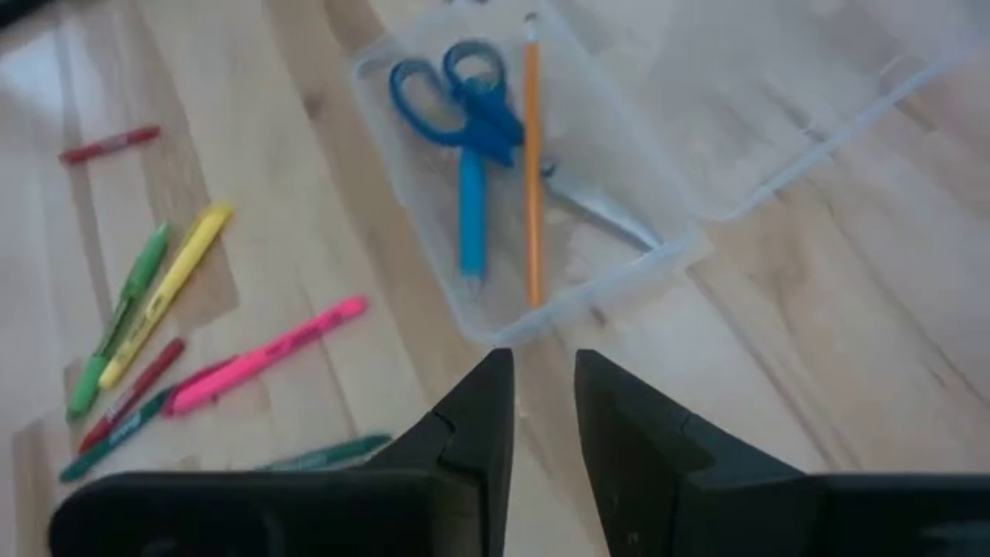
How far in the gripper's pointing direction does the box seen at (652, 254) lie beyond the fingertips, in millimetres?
167
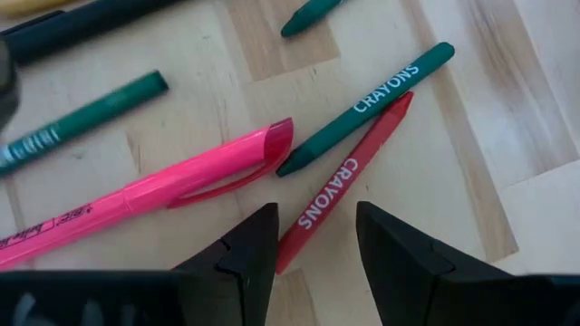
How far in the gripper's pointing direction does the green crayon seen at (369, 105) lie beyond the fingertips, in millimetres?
18
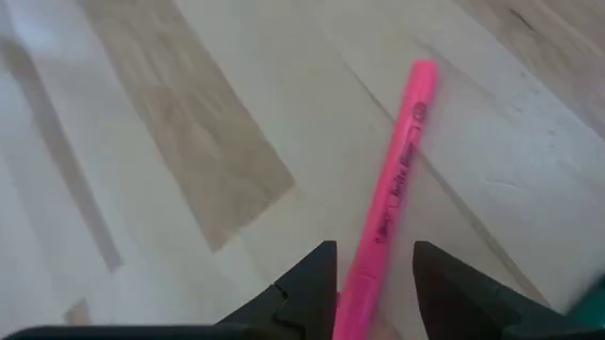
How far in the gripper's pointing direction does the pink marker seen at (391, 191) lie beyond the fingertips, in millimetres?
17
